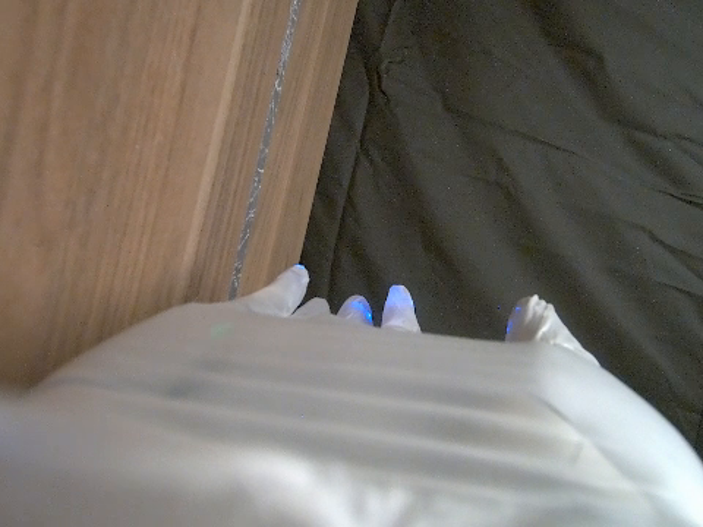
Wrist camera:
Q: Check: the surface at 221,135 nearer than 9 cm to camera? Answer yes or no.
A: no
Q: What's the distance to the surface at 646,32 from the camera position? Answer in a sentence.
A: In this image, the depth of the surface at 646,32 is roughly 56.7 cm.
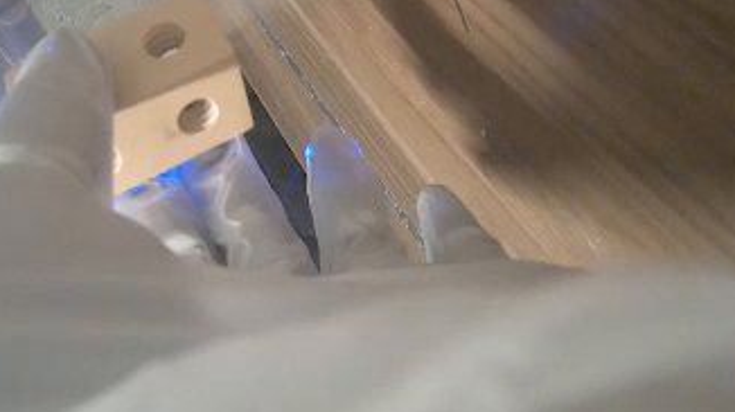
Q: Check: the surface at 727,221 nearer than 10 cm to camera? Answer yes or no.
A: no
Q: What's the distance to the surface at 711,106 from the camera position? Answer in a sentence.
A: In this image, the depth of the surface at 711,106 is roughly 12.0 cm.
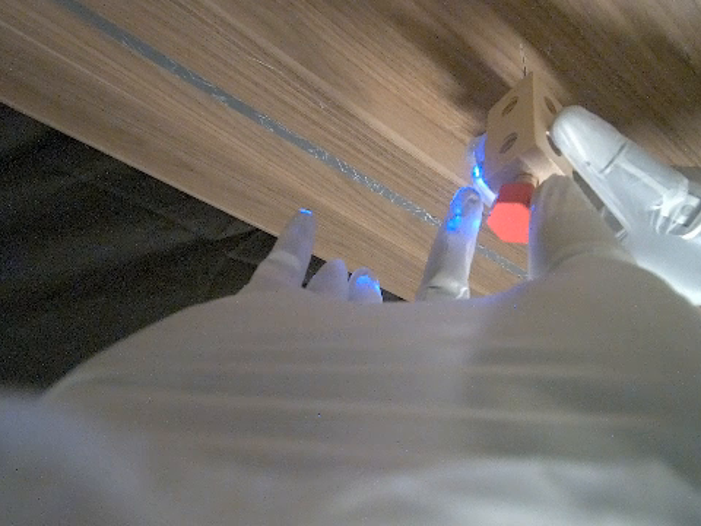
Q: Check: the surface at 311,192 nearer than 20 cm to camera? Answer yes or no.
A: no
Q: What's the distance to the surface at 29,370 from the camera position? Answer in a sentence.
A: In this image, the depth of the surface at 29,370 is roughly 46.4 cm.
